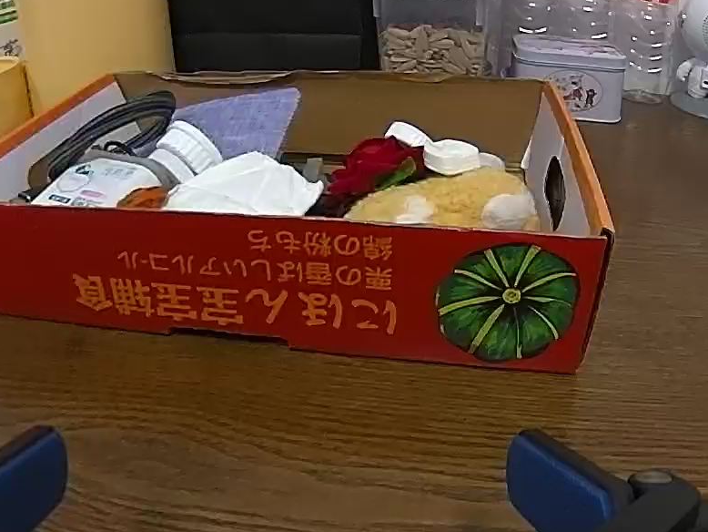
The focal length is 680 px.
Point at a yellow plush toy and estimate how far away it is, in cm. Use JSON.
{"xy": [487, 197], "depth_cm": 31.2}
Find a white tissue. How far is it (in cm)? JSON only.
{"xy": [249, 185], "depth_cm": 34.8}
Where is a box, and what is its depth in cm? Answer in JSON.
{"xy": [345, 288], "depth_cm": 28.2}
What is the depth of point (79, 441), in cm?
26.6
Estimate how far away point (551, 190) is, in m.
0.37
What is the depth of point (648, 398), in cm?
26.5
